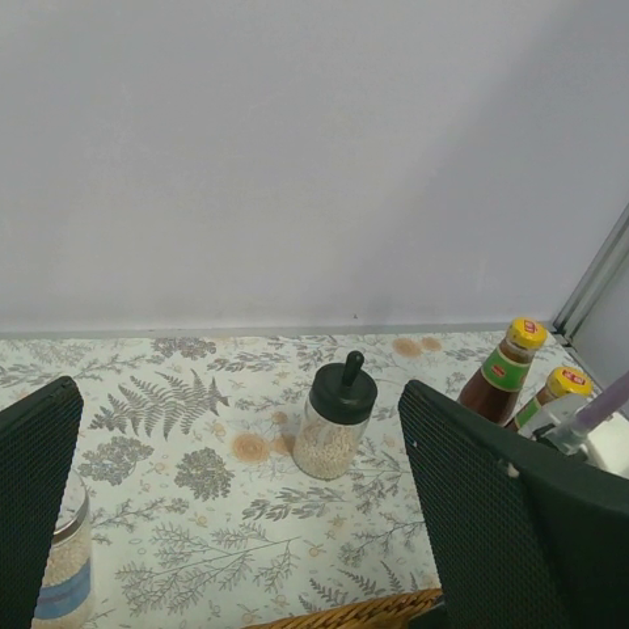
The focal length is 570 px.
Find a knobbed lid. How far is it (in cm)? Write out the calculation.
Location: (342, 392)
Endpoints: (313, 408), (373, 378)
Size in pixels = √((373 − 313)² + (408 − 378)²) = 67 px
Real size ≈ 6.6 cm
Depth = focal length × real size / size in pixels = 570 × 6.6 / 67 = 56.1 cm
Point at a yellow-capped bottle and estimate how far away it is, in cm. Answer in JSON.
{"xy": [492, 389], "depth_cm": 54.5}
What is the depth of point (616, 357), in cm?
82.3
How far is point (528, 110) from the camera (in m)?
0.647
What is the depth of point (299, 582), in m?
0.495
